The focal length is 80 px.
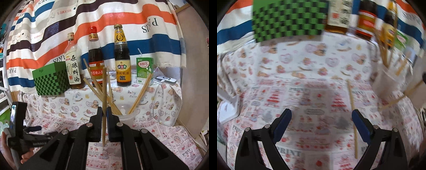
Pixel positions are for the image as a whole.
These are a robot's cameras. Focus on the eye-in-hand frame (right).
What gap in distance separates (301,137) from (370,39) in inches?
13.27

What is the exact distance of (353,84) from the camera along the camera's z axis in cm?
25.9

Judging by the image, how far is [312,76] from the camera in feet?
0.85

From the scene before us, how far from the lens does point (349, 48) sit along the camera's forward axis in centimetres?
19.2

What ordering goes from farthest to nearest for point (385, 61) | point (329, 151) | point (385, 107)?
point (385, 107), point (385, 61), point (329, 151)

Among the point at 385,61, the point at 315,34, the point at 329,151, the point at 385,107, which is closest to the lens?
the point at 329,151

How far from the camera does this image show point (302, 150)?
0.11 m

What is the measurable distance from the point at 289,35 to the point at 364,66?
242 mm

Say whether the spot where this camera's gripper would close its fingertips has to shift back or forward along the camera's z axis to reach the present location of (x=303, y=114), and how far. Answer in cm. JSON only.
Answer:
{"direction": "forward", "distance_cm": 4.1}

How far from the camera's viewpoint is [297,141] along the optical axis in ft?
0.42

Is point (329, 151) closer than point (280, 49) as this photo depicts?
Yes

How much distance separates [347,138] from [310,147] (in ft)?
0.25

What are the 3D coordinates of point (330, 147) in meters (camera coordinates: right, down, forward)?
(0.018, 0.116, 0.123)

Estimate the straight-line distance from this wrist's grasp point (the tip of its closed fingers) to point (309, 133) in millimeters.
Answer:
63

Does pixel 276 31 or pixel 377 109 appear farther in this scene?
pixel 377 109

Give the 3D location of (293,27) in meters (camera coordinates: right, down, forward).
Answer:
(-0.058, -0.126, 0.127)

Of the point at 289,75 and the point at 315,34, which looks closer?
the point at 315,34

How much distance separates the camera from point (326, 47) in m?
0.19

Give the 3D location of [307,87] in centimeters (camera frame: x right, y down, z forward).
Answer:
(-3.8, -0.1, 23.5)

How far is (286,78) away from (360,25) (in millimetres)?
300

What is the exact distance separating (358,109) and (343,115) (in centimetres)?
4.9

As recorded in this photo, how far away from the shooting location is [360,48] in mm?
190

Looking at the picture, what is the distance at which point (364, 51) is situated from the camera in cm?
19.8

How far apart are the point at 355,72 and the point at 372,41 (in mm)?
129

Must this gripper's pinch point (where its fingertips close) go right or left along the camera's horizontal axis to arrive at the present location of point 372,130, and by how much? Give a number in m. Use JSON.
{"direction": "right", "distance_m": 0.053}

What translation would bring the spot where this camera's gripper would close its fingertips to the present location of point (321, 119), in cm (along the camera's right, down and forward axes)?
(0.2, 3.6, 3.7)

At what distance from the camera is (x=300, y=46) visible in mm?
180
